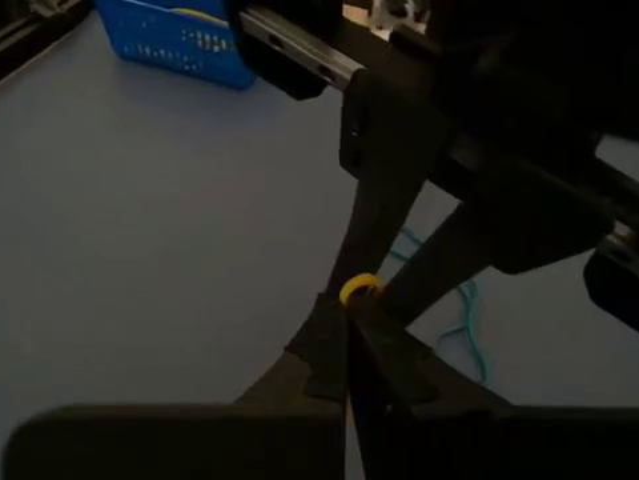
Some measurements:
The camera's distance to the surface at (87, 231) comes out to 244 mm.
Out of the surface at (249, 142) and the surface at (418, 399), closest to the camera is the surface at (418, 399).
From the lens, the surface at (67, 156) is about 280 mm away.
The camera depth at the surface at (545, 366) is 242 mm.
